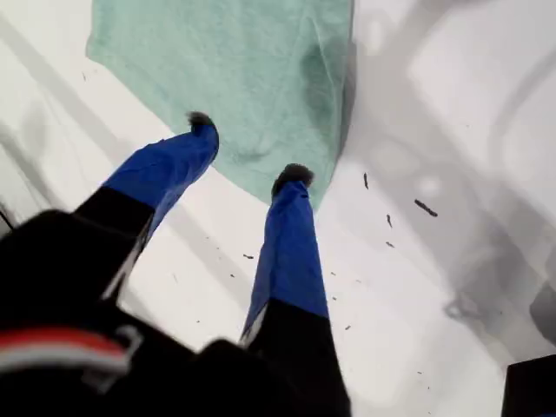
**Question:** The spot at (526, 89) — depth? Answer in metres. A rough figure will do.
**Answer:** 0.20 m

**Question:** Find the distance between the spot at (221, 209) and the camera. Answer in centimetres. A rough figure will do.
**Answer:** 34 cm

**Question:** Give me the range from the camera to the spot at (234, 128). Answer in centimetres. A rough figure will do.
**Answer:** 30 cm

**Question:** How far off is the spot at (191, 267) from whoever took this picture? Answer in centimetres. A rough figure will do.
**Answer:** 39 cm

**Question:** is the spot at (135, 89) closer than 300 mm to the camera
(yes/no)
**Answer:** no

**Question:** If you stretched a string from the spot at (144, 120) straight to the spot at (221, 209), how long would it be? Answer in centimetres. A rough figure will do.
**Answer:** 10 cm

